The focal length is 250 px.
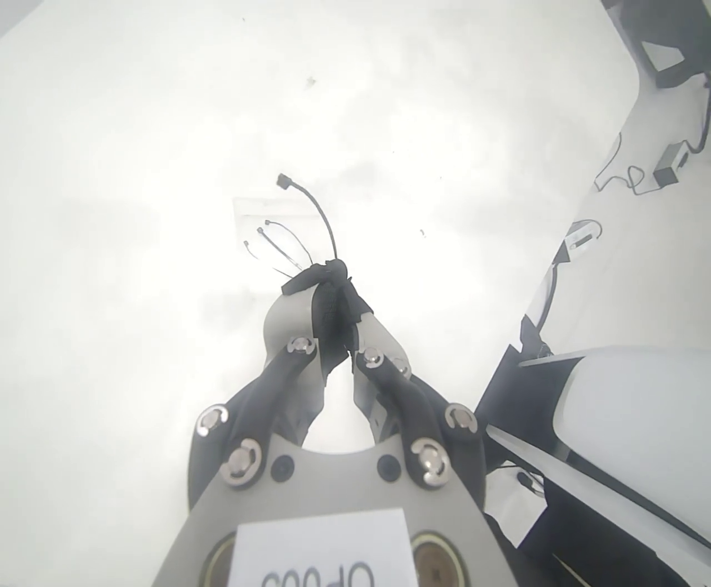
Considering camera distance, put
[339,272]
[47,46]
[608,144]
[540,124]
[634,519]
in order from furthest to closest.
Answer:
[608,144], [540,124], [634,519], [47,46], [339,272]

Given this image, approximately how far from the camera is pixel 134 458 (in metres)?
0.227

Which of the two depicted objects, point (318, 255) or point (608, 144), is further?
point (608, 144)

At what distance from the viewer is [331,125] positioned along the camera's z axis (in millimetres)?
277

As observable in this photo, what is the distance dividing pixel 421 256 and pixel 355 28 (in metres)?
0.271

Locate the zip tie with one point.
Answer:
(322,214)

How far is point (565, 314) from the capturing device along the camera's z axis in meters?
1.479

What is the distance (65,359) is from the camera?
8.35 inches

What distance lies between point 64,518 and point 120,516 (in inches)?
1.60

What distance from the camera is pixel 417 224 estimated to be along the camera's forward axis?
12.32 inches

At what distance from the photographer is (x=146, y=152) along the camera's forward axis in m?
0.228

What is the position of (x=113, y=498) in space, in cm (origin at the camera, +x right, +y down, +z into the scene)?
(-20.5, 18.6, 22.2)

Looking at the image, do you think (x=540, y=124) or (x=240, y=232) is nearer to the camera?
(x=240, y=232)

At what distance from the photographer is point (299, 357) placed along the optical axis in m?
0.088

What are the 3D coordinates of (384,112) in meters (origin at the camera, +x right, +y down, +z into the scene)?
(0.051, -0.214, 0.296)

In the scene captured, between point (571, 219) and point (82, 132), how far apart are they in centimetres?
62.0

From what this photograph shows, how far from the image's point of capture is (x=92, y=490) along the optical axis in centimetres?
21.8

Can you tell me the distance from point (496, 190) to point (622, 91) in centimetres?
34.7

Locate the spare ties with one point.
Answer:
[278, 245]
